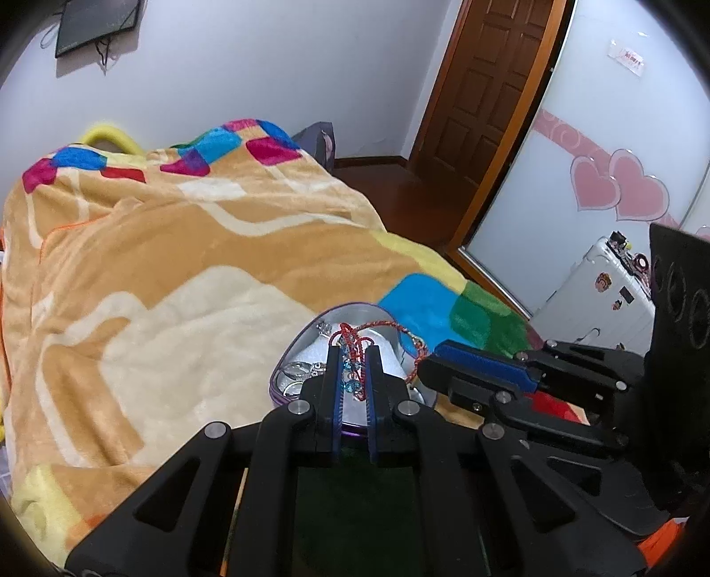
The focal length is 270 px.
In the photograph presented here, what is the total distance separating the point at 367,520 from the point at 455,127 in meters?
2.02

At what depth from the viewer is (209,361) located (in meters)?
0.17

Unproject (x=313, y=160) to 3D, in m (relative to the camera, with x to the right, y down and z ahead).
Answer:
(-0.099, -0.295, 0.590)

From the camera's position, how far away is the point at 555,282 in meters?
0.90

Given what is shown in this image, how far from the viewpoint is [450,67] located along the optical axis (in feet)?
4.47

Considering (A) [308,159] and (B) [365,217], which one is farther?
(A) [308,159]

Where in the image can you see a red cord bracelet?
(351, 340)

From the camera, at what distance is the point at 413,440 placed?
2.64 inches

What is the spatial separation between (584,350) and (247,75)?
1485mm

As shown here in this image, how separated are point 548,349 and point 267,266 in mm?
232

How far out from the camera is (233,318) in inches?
7.88

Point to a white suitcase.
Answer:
[599, 298]

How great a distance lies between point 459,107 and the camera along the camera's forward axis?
1.47 metres

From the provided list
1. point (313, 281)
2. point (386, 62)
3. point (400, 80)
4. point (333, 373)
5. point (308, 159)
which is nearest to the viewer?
point (333, 373)

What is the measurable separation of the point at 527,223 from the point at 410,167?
131.8cm

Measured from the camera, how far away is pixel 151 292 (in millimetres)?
183

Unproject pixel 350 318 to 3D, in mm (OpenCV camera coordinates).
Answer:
(-4, 24, 199)

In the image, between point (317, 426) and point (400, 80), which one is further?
point (400, 80)

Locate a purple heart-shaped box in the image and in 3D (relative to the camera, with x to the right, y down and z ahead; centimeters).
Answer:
(284,369), at (-4.3, 4.9, 15.4)

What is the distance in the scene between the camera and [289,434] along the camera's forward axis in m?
0.07
